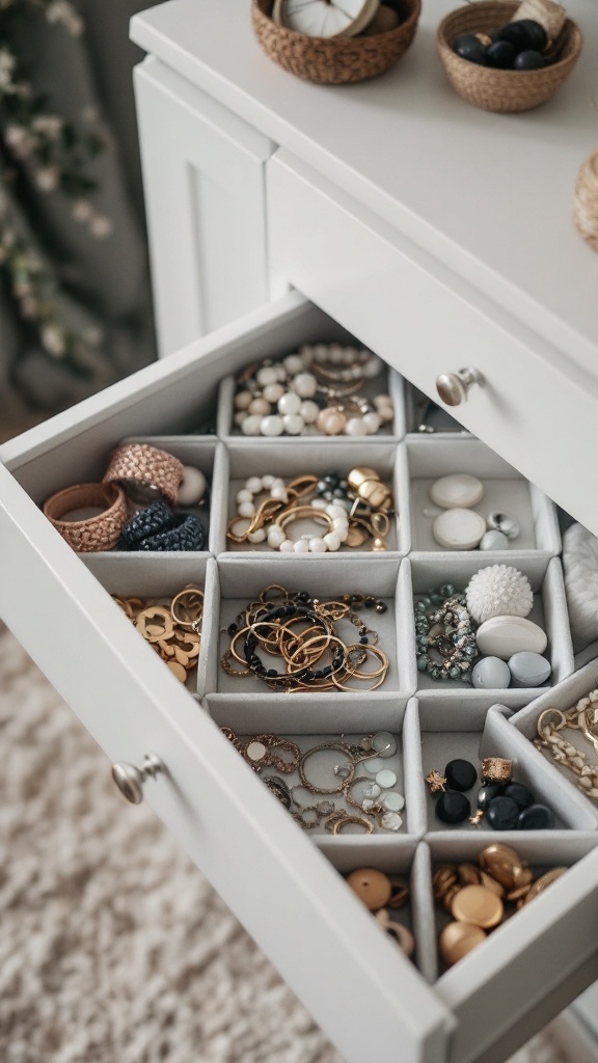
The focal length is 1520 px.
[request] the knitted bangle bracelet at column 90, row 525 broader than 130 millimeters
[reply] No.
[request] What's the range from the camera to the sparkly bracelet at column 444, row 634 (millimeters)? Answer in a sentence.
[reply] From where the picture was taken, the sparkly bracelet at column 444, row 634 is about 1093 millimeters away.
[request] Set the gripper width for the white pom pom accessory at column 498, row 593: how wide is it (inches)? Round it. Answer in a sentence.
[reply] Edge to edge, the white pom pom accessory at column 498, row 593 spans 2 inches.
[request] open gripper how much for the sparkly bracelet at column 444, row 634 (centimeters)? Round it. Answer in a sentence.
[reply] For the sparkly bracelet at column 444, row 634, the width is 4 centimeters.
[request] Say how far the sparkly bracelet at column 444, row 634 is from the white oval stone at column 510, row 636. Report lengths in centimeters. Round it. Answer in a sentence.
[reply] A string stretched from the sparkly bracelet at column 444, row 634 to the white oval stone at column 510, row 636 would measure 5 centimeters.
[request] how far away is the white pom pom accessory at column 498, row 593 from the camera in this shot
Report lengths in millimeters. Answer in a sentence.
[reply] In this image, the depth of the white pom pom accessory at column 498, row 593 is roughly 1067 millimeters.
